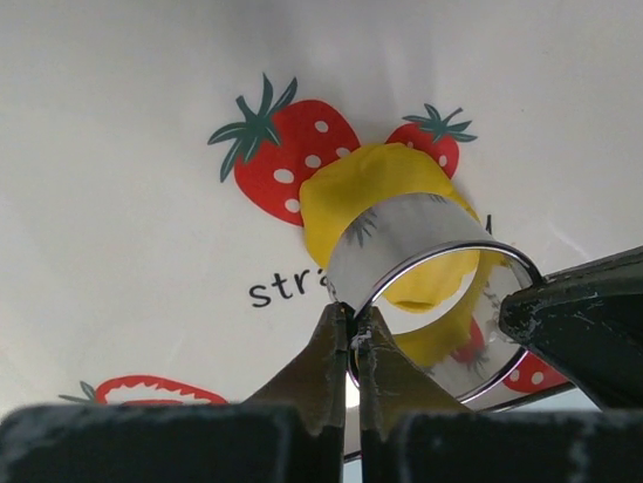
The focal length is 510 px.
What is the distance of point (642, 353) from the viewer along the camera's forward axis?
11.0 centimetres

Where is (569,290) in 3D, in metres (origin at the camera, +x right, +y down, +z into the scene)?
(0.064, 0.012, 0.124)

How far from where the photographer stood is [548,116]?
7.57 inches

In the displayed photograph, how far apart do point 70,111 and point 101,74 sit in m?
0.016

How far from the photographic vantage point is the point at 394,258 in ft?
0.433

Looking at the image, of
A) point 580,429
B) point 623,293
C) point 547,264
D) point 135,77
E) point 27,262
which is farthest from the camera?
point 547,264

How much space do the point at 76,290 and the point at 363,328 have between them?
0.129 meters

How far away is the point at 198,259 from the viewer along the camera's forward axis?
0.662 feet

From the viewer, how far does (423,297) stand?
0.220m

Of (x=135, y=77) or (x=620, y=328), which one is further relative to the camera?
(x=135, y=77)

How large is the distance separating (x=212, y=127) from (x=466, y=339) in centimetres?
11.2

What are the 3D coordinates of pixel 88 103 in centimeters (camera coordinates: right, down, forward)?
(-7.4, -4.4, 16.9)

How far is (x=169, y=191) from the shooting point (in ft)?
0.612

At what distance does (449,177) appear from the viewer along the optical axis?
0.654ft

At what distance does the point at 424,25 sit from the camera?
17.0cm

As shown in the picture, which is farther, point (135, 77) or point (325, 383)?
point (135, 77)

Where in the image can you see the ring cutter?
[406, 242]

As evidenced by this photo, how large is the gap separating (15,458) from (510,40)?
18.8 cm
